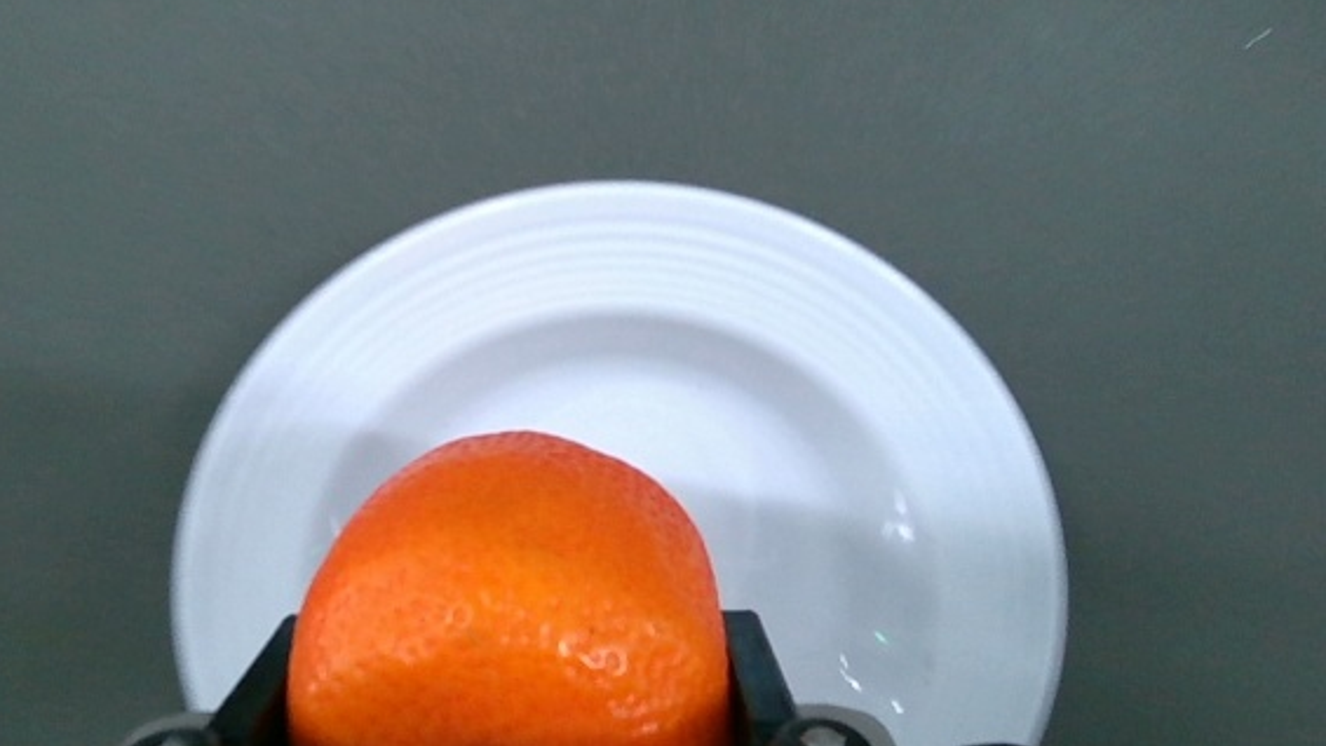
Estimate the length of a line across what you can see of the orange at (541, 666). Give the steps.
Actual size ≈ 6.2 cm
Endpoints: (289, 666), (728, 666)
Size in pixels = 728 - 289 = 439 px
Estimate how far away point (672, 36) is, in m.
0.236
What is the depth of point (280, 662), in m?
0.137
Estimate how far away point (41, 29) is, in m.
0.238
